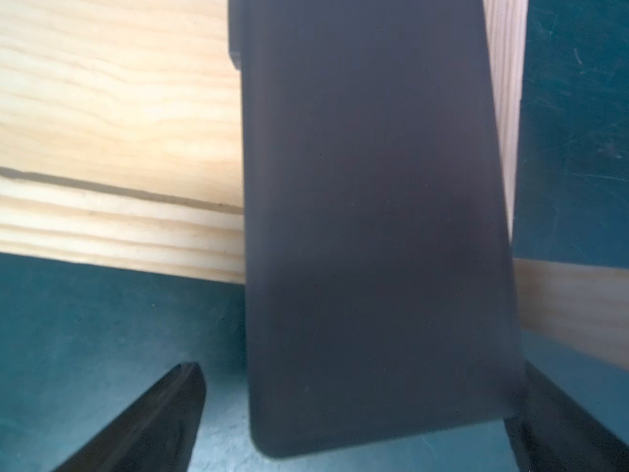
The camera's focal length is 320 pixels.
How far does the black pencil case at x=371, y=179 sit from the gripper fingertips, in metres? About 0.06 m
